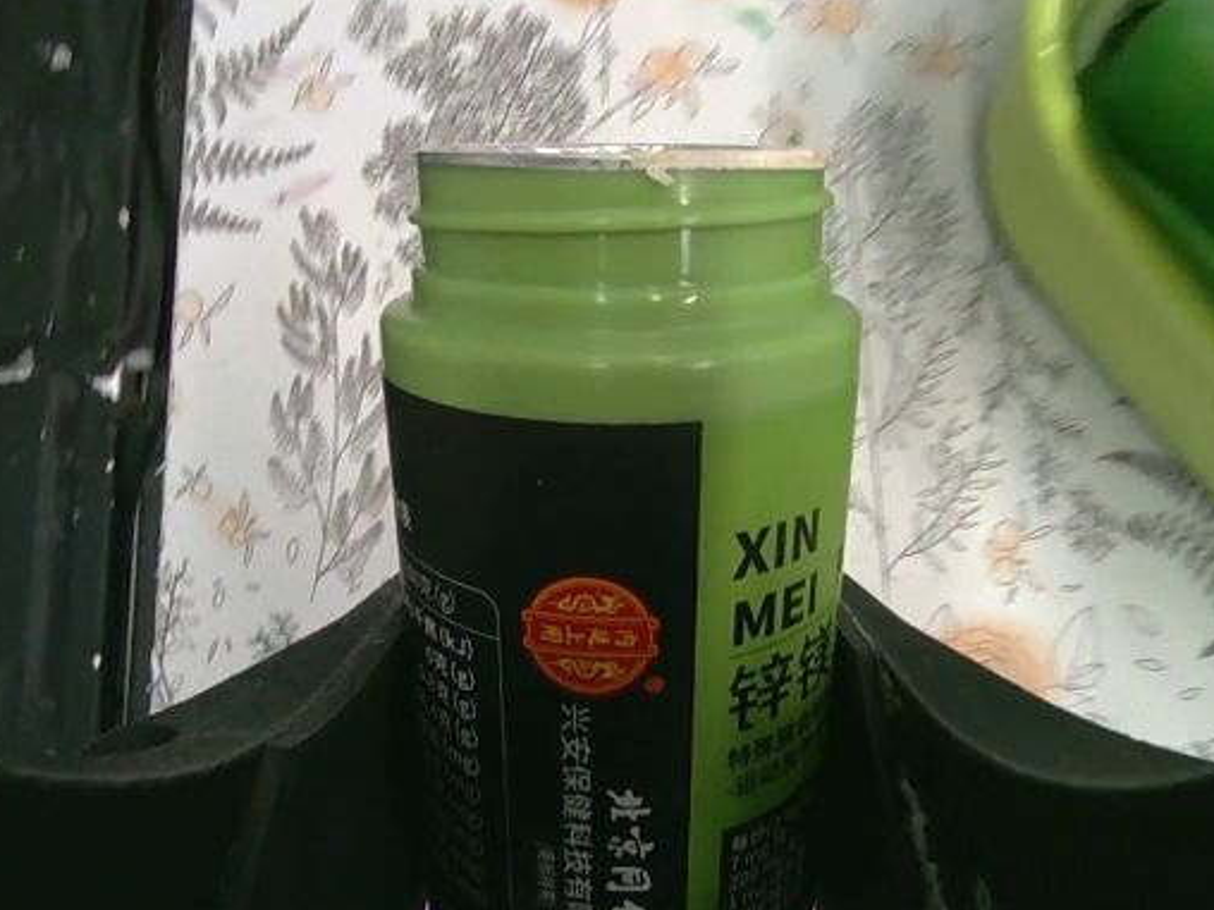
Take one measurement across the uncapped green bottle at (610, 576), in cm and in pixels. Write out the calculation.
True size ≈ 4.5 cm
Edges: (405, 576), (840, 576)
Apparent size = 840 - 405 = 435 px
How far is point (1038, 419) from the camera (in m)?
0.285
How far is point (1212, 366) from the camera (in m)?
0.211
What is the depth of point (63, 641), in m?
0.254
